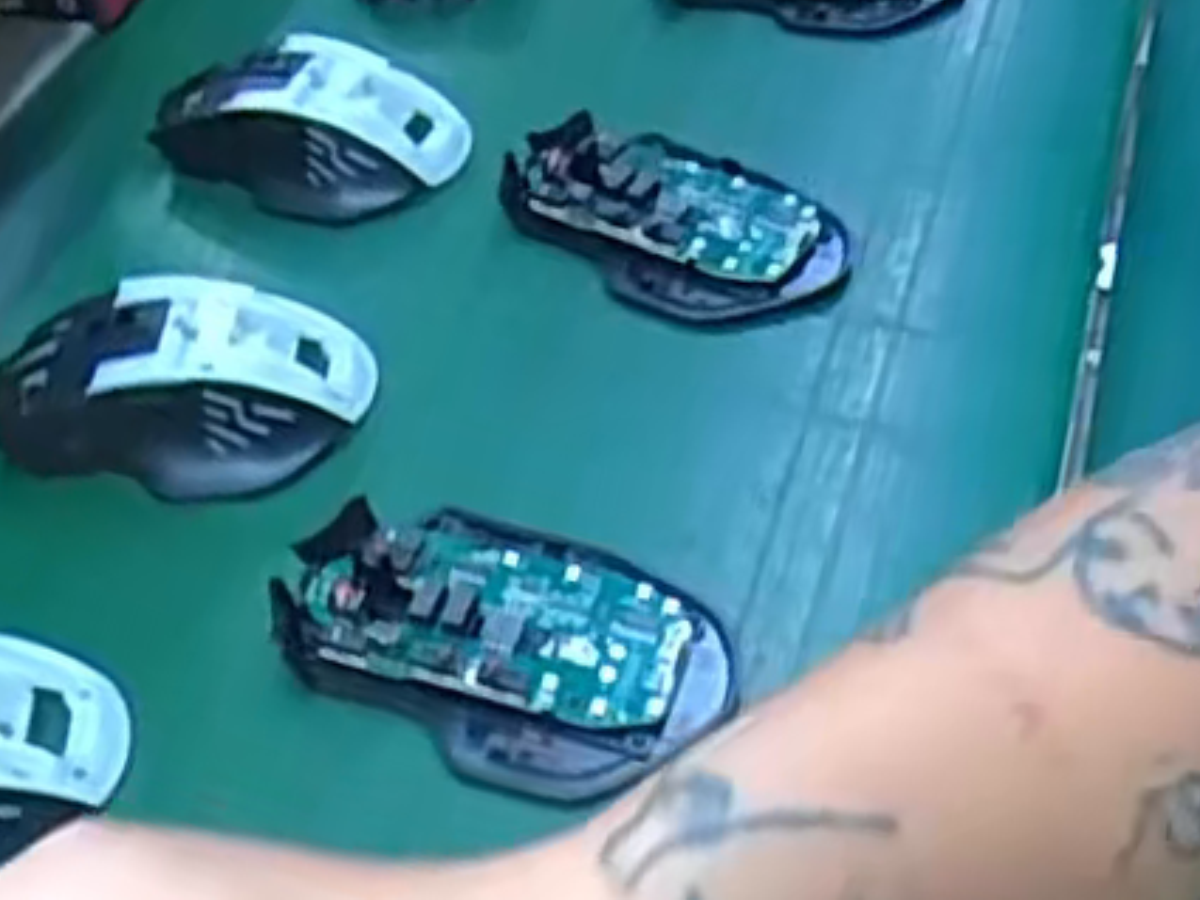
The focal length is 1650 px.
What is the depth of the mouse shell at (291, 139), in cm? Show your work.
Opposite edges: (195, 74), (447, 184)
Real size ≈ 9.7 cm
Size in pixels = √((447 - 195)² + (184 - 74)²) = 275 px
Distance from the camera = focal length × real size / size in pixels = 1650 × 9.7 / 275 = 58.2 cm
